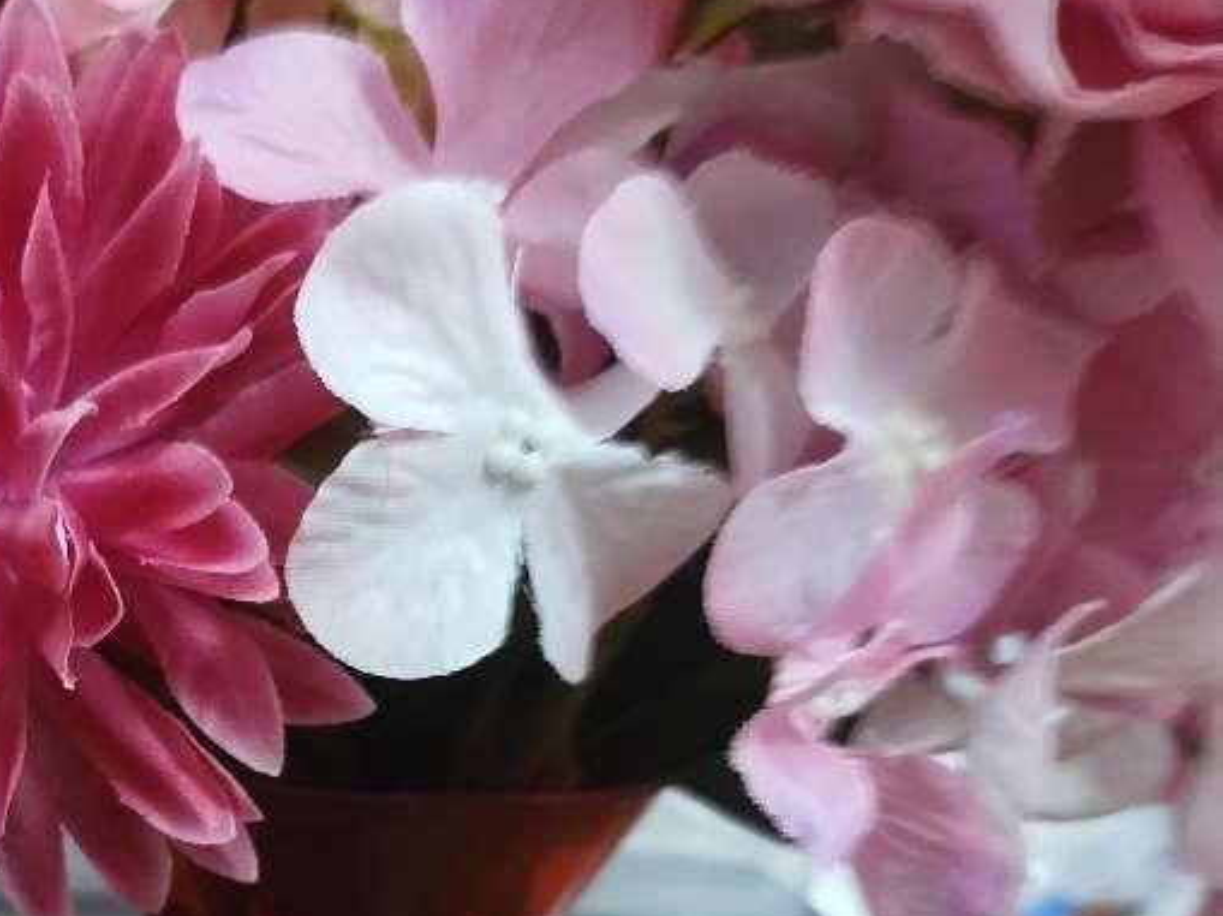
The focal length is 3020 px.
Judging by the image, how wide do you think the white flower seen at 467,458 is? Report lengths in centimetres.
7.9
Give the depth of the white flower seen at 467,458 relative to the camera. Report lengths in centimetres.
46.4
